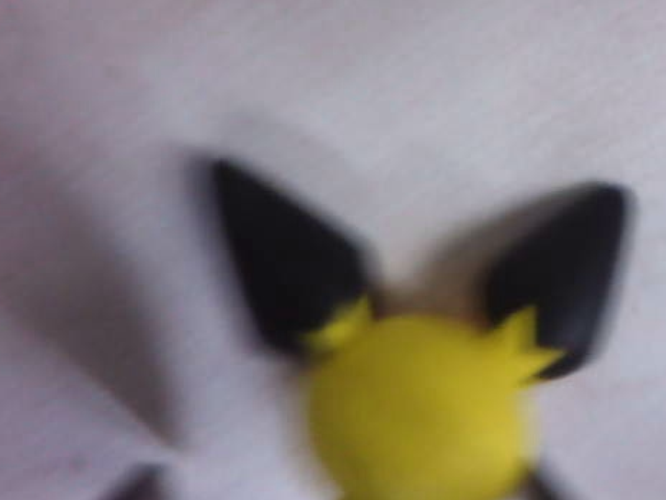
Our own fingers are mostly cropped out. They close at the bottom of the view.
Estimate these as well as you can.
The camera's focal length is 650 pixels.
what's the side-to-side gap from the fingers to the doll at [419, 423]
Answer: 11mm to the right
Am I supposed to move up or down in my camera frame to point at the doll at [419, 423]?
Answer: up
